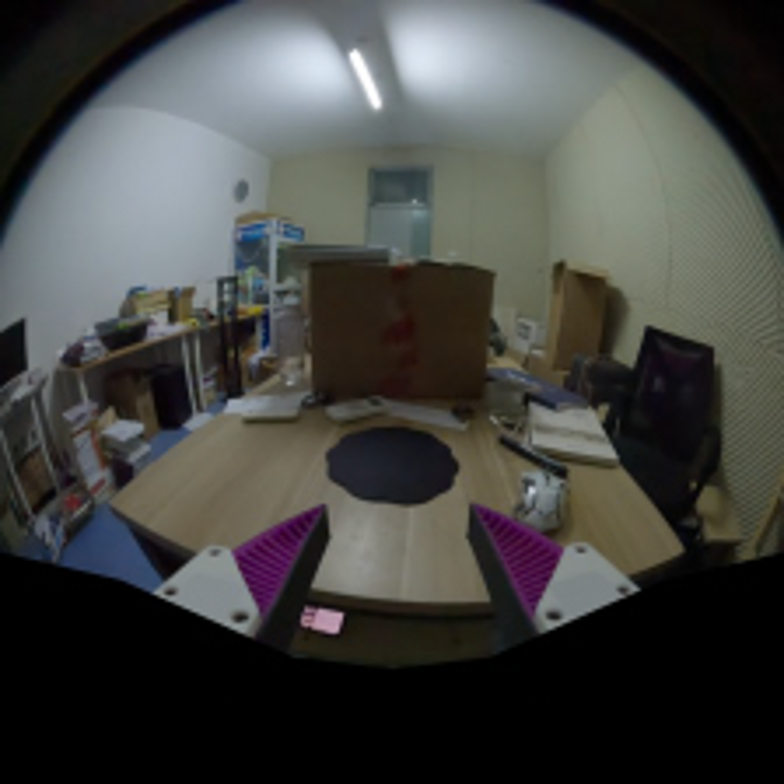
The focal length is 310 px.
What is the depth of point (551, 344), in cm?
215.7
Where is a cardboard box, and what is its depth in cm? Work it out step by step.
Pixel: (414, 330)
Opposite edges: (313, 330), (488, 330)
Apparent span = 488 − 313 = 175 px
Actual span ≈ 39.6 cm
Distance from the camera = focal length × actual span ÷ apparent span = 310 × 39.6 ÷ 175 = 70.1 cm
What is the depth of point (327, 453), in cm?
47.3
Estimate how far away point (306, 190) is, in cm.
352.9
